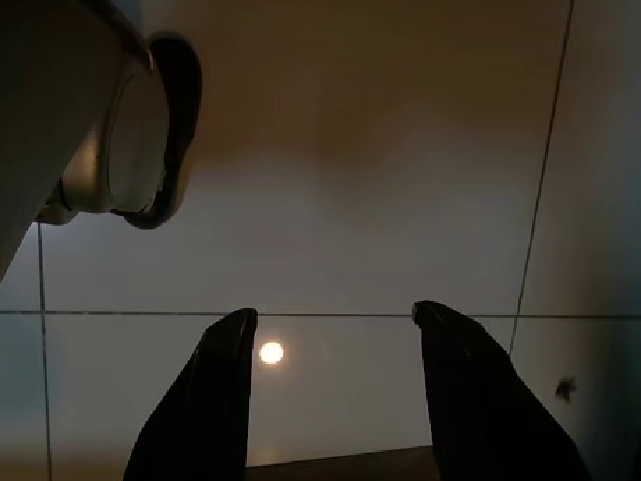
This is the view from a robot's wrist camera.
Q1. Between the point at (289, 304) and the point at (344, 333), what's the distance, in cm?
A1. 8 cm

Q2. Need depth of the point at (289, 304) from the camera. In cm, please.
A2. 63 cm

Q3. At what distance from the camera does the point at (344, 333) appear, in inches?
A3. 26 in

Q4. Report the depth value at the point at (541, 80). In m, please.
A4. 0.61 m

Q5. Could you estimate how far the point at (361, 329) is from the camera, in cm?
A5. 65 cm

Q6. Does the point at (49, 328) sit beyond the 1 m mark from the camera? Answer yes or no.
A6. no

